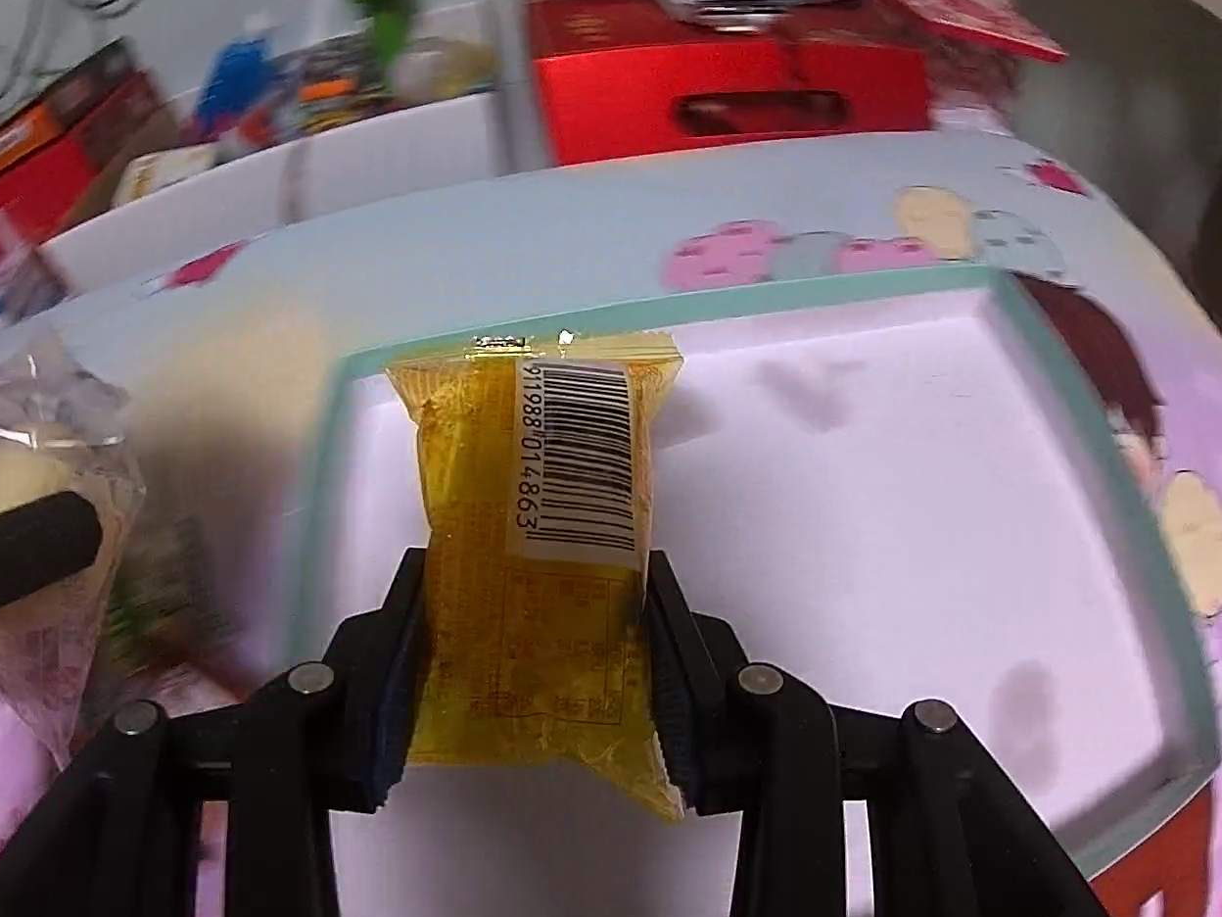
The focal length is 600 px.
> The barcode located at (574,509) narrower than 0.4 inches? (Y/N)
N
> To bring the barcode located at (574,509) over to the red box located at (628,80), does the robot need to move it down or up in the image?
up
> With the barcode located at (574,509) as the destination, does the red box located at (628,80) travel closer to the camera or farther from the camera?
closer
